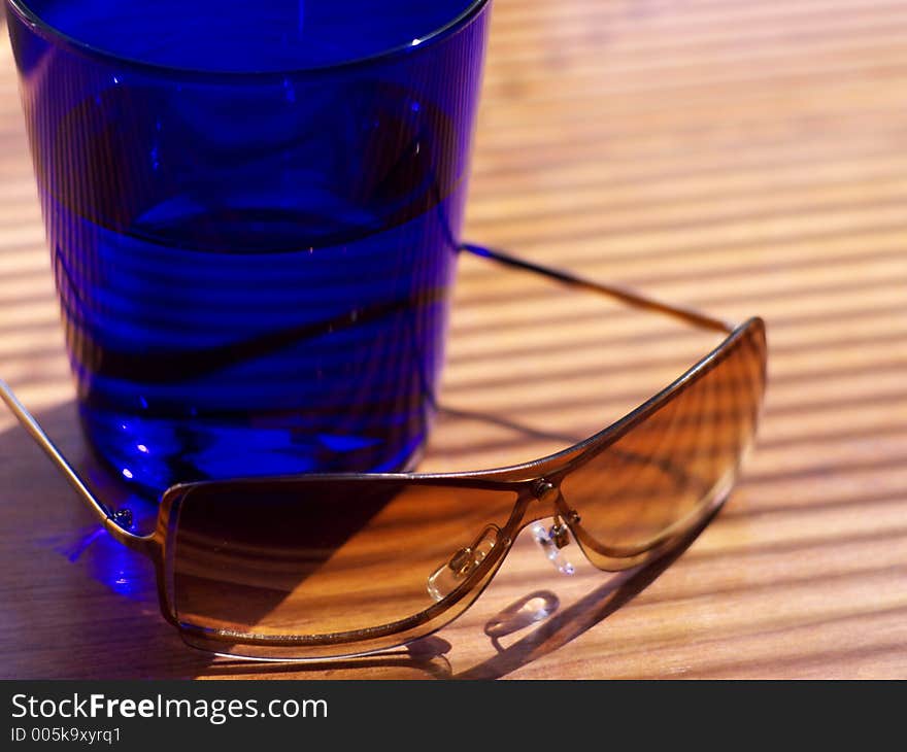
Estimate how far the clear plastic nose pad at [462, 564] lies from the brown tinted lens at [321, 553] in the physical scene. No need to be exact. Don't use digits.
Answer: twenty-four millimetres
Is the camera more than 700 millimetres away from the surface at [493, 146]? Answer yes or no.
Answer: no
the camera and the surface at [61, 228] more than 620 millimetres apart? Answer yes or no.
Answer: no
Do you think the clear plastic nose pad at [462, 564] or the sunglasses temple arm at [602, 288] is closer to the camera?
Answer: the clear plastic nose pad
How far apart, point to point, are the surface at [493, 146] and the sunglasses temple arm at [602, 288]? No need to be exact. Don't use digits.
Answer: fifty-eight millimetres
